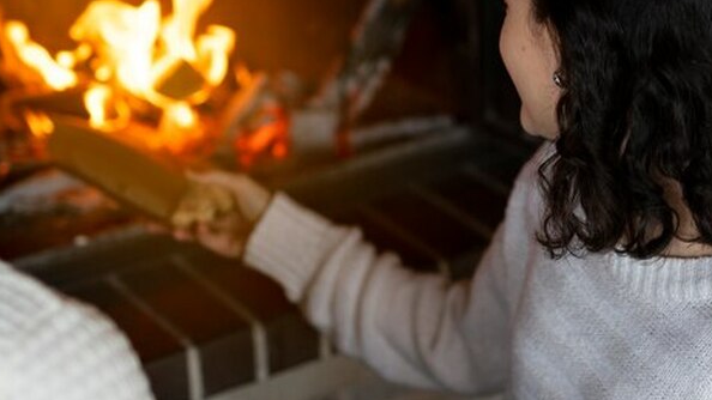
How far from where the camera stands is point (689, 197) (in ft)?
4.65

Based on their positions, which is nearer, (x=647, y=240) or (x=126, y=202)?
(x=647, y=240)

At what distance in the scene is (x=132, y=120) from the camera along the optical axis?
7.84 feet

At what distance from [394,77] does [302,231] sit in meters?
0.72

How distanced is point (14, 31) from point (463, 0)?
57 cm

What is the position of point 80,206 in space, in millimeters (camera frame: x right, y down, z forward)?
(-333, 8, 2307)

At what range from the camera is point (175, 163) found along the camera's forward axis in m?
2.05

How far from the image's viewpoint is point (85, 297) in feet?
7.22

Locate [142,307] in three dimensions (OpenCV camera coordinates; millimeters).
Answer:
(-246, 124, 2187)

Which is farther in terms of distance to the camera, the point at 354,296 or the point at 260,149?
the point at 260,149

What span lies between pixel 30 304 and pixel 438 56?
4.72 feet

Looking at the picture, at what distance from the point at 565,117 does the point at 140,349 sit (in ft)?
2.68

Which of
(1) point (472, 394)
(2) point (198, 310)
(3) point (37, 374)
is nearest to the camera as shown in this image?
(3) point (37, 374)

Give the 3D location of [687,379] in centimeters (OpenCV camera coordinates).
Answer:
(26, 14, 144)

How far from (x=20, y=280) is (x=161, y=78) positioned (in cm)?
130

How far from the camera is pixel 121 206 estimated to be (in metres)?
2.01

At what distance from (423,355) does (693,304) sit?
0.42m

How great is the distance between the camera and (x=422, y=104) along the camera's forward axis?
251cm

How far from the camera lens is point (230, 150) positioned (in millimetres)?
2385

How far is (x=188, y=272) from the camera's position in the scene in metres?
2.27

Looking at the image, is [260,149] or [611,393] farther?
[260,149]

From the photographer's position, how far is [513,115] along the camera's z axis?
2396mm

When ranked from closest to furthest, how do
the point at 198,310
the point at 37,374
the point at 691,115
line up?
1. the point at 37,374
2. the point at 691,115
3. the point at 198,310
